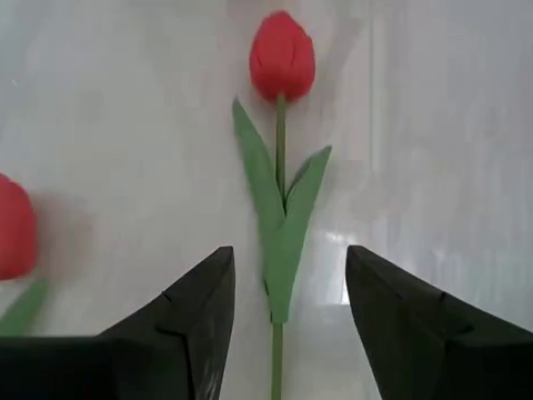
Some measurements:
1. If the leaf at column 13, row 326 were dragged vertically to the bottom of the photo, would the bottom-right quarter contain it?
no
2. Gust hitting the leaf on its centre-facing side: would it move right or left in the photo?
left
